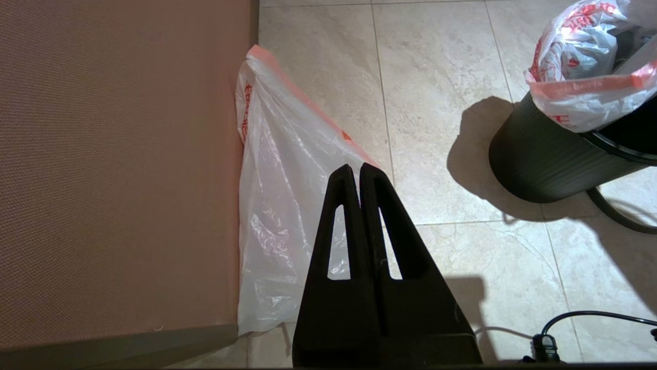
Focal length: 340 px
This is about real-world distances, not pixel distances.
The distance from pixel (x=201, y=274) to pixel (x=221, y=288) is 70 mm.
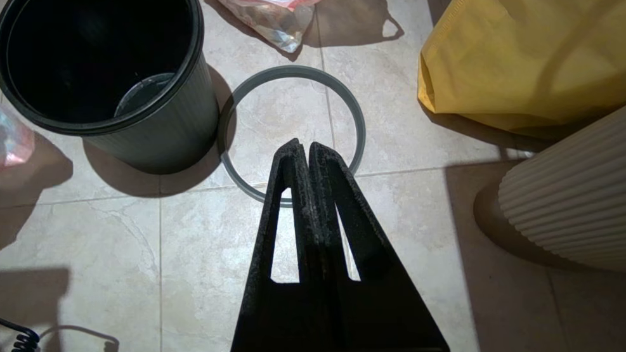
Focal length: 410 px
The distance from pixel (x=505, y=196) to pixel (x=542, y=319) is 218 mm.
